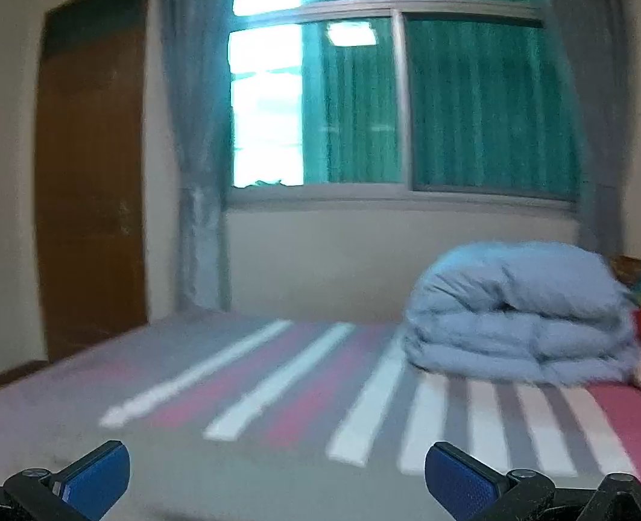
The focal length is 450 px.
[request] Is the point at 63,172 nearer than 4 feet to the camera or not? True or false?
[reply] False.
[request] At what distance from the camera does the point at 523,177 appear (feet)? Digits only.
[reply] 5.8
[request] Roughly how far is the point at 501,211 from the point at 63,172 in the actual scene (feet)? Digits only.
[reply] 7.3
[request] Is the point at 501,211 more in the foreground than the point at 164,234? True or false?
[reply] True.
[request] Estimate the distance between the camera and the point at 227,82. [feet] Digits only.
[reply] 6.3
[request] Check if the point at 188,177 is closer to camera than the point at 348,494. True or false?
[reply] False.
